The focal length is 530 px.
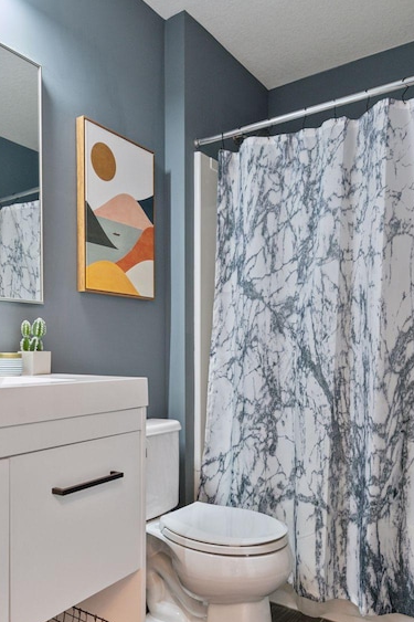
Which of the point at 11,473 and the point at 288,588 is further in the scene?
the point at 288,588

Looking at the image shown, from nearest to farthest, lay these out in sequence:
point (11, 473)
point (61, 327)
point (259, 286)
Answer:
point (11, 473)
point (61, 327)
point (259, 286)

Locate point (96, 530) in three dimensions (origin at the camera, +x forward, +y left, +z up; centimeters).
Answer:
(128, 28, -55)

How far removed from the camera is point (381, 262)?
193 centimetres

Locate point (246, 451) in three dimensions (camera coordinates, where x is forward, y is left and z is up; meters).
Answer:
(2.18, -0.16, -0.58)

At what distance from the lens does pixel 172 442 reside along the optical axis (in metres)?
2.02

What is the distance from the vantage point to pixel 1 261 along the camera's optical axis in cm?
164

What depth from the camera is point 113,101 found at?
7.04ft

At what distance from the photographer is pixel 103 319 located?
6.70 ft

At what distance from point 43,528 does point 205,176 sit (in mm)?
1737

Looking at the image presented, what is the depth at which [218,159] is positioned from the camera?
8.14ft

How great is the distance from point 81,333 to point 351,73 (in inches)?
79.0

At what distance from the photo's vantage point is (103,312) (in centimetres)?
205

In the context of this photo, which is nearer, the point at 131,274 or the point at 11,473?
the point at 11,473

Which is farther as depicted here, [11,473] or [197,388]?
[197,388]

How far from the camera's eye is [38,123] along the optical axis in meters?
1.79

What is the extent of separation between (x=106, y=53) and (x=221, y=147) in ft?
2.22

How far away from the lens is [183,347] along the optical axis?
91.7 inches

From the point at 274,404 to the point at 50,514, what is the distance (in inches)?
47.7

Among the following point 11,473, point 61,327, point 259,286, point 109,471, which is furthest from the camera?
point 259,286

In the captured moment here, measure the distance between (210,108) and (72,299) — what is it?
1.22 meters

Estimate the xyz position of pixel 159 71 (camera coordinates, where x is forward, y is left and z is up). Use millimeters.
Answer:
(2420, 214, 1042)

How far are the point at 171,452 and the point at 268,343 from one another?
1.98ft
